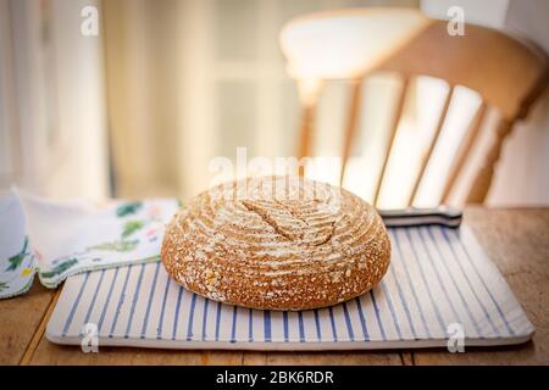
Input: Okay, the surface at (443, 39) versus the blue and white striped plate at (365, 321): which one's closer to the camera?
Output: The blue and white striped plate at (365, 321)
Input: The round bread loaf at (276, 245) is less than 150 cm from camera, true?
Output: Yes
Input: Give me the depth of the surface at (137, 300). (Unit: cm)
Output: 109.4 cm
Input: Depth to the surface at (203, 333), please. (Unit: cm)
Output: 104.1 cm
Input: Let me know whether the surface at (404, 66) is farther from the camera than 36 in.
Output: Yes
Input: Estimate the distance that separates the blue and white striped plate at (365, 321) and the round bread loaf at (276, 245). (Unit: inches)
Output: 4.2 in
